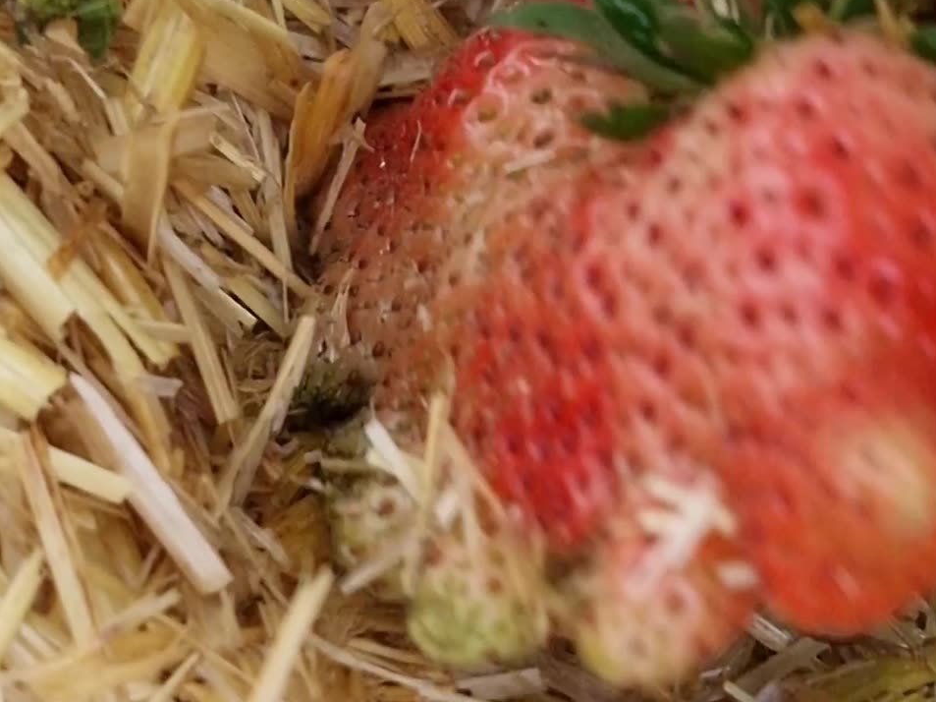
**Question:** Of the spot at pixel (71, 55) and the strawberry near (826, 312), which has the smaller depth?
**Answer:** strawberry near (826, 312)

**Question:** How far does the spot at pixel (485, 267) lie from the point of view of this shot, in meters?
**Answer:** 0.229

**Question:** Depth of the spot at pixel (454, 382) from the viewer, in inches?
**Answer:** 9.1

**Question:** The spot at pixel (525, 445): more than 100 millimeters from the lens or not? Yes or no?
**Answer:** yes

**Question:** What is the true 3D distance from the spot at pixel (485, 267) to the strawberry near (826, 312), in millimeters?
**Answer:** 45

